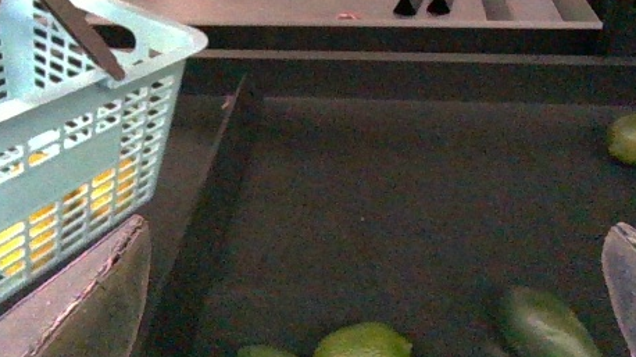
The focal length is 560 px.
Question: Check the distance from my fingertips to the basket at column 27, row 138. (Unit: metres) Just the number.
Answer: 0.330

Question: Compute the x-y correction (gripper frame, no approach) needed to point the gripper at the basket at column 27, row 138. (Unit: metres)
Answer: 0.207 left; 0.122 down

